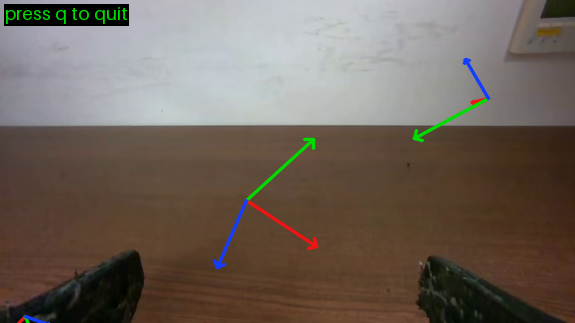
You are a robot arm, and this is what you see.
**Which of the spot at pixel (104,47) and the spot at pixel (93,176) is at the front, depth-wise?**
The spot at pixel (93,176)

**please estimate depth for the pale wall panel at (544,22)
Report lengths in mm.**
491 millimetres

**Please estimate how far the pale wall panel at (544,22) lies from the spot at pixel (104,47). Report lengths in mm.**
814 millimetres

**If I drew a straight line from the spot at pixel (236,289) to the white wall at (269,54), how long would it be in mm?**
439 millimetres

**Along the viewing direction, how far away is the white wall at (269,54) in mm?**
568 millimetres

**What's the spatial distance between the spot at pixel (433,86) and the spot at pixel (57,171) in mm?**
708 millimetres

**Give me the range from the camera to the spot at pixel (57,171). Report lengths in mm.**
501 millimetres

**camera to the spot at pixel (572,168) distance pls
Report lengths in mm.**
443 millimetres

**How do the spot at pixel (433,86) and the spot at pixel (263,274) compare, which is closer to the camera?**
The spot at pixel (263,274)

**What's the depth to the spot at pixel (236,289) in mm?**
283 millimetres

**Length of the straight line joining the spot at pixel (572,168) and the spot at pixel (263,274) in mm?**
496 millimetres

